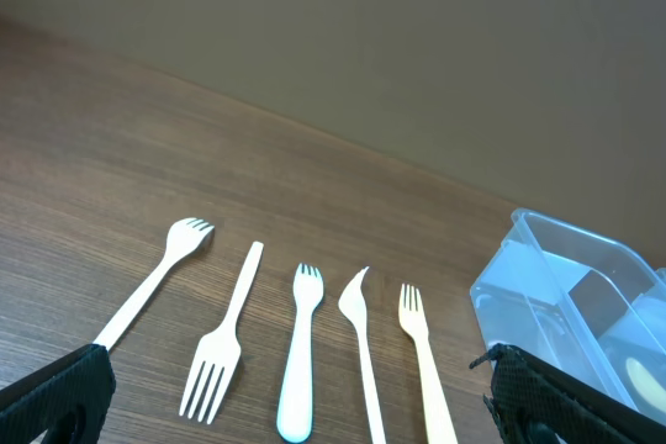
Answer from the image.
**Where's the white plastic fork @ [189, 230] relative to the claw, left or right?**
Left.

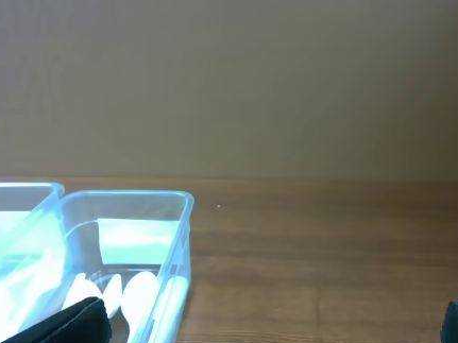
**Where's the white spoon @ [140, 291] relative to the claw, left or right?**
Left.

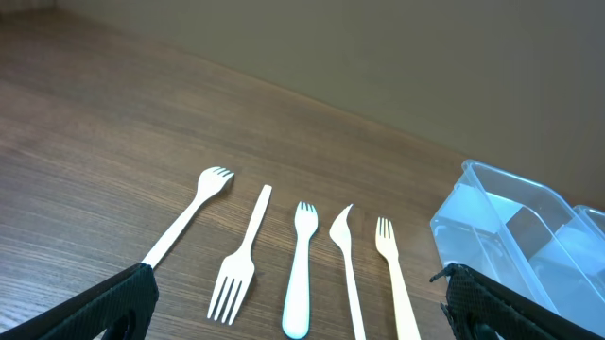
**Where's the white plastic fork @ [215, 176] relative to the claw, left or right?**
Left.

